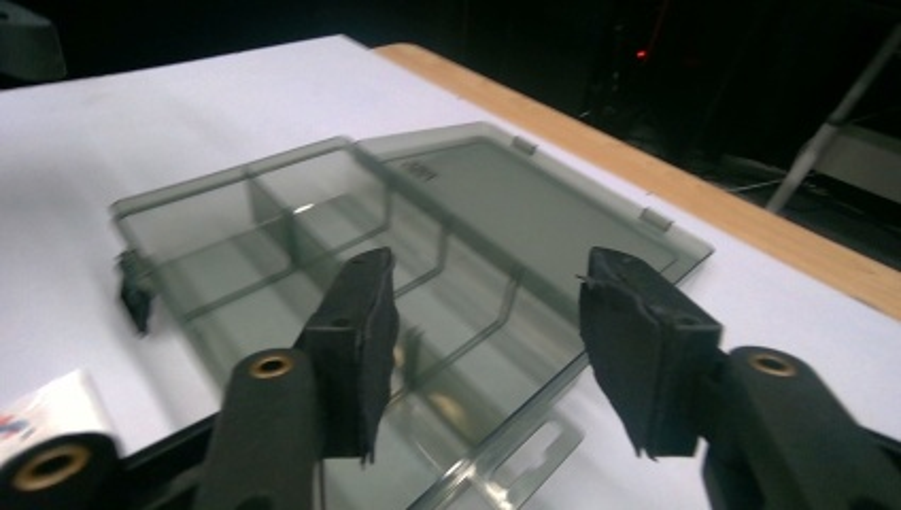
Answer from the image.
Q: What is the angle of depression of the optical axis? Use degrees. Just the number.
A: 42
